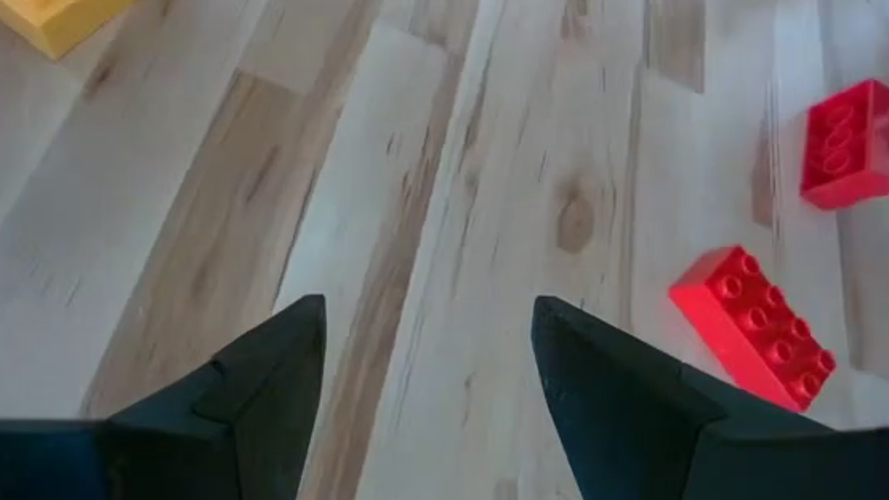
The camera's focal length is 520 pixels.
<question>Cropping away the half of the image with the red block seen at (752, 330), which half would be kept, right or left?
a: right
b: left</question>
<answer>b: left</answer>
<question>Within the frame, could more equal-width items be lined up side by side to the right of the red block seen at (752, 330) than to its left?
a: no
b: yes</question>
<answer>a: no</answer>
